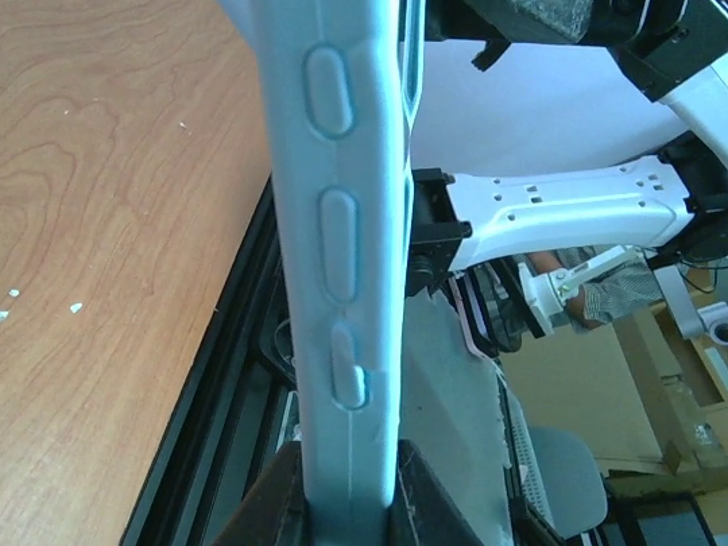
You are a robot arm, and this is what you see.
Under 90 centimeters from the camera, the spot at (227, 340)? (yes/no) Yes
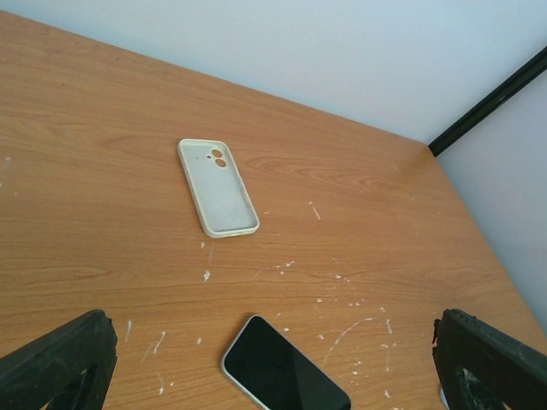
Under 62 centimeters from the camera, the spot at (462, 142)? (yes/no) No
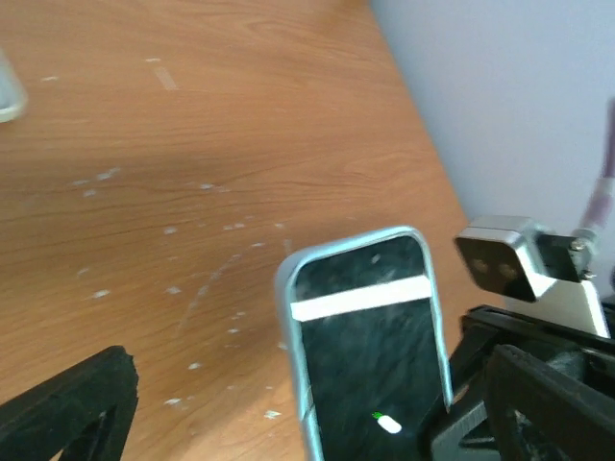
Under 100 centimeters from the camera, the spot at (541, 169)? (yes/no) Yes
